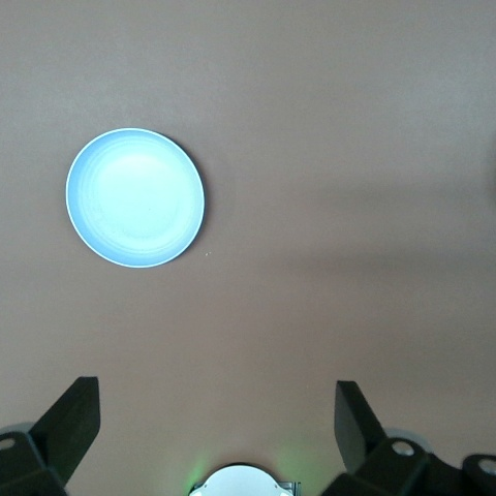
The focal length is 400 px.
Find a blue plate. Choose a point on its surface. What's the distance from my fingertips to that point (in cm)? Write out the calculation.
Where the fingertips would meet: pixel (217, 403), depth ~ 16.4 cm
Blue plate: pixel (134, 197), depth ~ 58.5 cm
Ahead = object depth - fingertip depth = 58.5 - 16.4 = 42.1 cm
Right of the fingertips ~ -14.8 cm
Down from the fingertips ~ -14.2 cm
Straight-line distance = sqrt(ahead**2 + right**2 + down**2) = sqrt(42.1**2 + (-14.8)**2 + (-14.2)**2) = 46.8 cm
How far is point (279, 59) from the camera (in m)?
0.539
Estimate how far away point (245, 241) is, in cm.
60.4
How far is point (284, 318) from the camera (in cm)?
63.6
